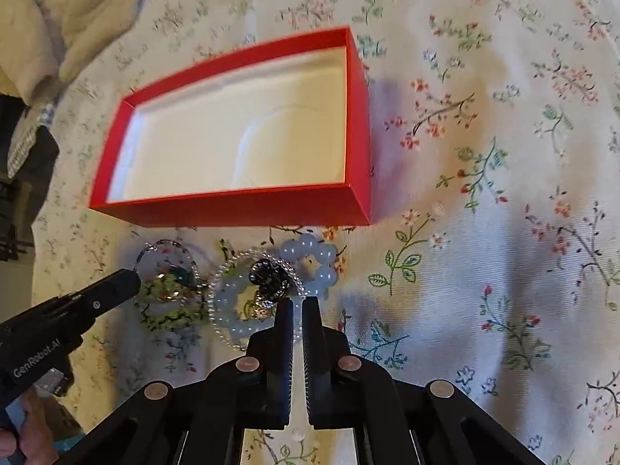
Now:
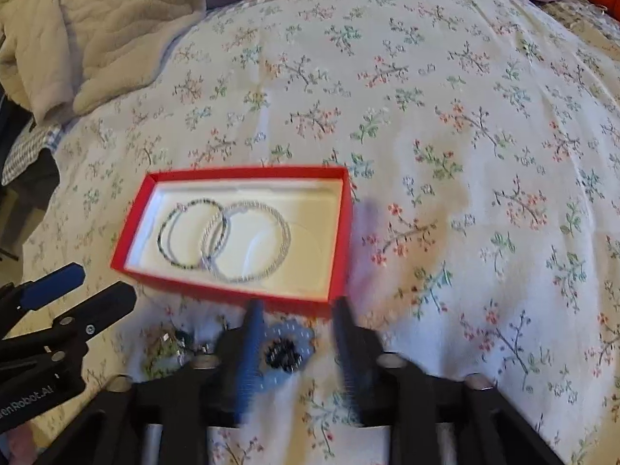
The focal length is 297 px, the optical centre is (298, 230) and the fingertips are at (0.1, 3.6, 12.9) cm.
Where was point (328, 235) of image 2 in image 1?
[337, 109]
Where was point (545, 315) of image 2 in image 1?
[619, 211]
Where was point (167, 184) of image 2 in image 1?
[145, 104]
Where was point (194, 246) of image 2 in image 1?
[179, 161]
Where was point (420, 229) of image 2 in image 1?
[455, 105]
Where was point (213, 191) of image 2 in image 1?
[195, 95]
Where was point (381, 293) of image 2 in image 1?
[419, 184]
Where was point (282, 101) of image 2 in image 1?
[270, 2]
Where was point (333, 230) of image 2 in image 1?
[343, 102]
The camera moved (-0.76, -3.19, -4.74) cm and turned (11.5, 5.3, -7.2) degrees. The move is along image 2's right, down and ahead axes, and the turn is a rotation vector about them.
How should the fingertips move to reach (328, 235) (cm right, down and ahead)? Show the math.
Match in image 1: (337, 109)
Lens distortion: too large to triangulate
Depth by eye: about 19.6 cm
Right of the camera = (x - centre x) * depth / focal length = (328 - 298) * 19.6 / 297 = 2.0 cm
Down from the camera = (y - centre y) * depth / focal length = (235 - 230) * 19.6 / 297 = 0.3 cm
From the fingertips = (right, down, depth) - fingertips = (2.0, 0.3, 19.6) - (0.1, 3.6, 12.9) = (1.9, -3.3, 6.7) cm
If I closed now, would that point be between the fingertips? no
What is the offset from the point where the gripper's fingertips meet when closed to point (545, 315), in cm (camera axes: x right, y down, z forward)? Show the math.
Match in image 1: (619, 211)
Lens distortion: too large to triangulate
Depth by eye: about 15.4 cm
Right of the camera: about 18.1 cm
Down from the camera: about 6.3 cm
From the fingertips = (right, down, depth) - fingertips = (18.1, 6.3, 15.4) - (0.1, 3.6, 12.9) = (18.0, 2.7, 2.5) cm
If I closed now, would that point be between the fingertips? no
